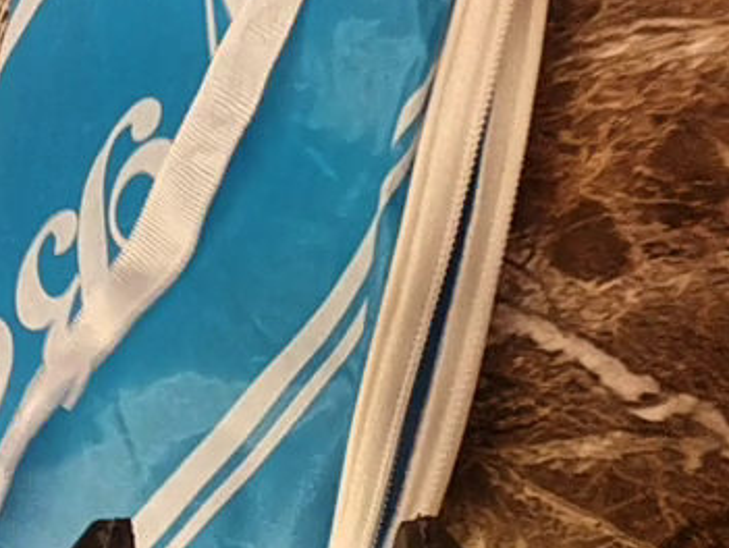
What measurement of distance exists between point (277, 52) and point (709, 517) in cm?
12.9

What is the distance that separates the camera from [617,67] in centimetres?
14.2

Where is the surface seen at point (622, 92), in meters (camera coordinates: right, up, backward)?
(0.055, 0.037, -0.141)

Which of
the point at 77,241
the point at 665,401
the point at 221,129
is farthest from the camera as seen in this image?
the point at 77,241

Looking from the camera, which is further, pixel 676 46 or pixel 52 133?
pixel 52 133

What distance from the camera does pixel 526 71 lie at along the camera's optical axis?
0.141 meters

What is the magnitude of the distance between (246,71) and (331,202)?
3.8cm

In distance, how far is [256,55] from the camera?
151mm

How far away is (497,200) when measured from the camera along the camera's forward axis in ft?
0.451

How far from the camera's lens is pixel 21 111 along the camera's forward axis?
0.196 metres

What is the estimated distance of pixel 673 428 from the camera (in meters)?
0.126

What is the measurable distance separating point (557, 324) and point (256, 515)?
7.5 cm

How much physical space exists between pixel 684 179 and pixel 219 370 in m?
0.105

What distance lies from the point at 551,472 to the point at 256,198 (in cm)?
8.4

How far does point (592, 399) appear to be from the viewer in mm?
136

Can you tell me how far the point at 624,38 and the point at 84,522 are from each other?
17.5cm

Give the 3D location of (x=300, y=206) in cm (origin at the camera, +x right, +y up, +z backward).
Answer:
(-1.3, 1.4, -14.6)

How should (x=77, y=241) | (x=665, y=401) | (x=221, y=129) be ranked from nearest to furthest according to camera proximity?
(x=665, y=401) → (x=221, y=129) → (x=77, y=241)

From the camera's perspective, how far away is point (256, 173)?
150 mm

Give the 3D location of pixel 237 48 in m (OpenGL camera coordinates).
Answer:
(-0.028, 0.051, -0.154)

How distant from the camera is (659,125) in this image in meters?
0.136

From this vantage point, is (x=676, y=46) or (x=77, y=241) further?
(x=77, y=241)

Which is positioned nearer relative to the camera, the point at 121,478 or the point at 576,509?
the point at 576,509
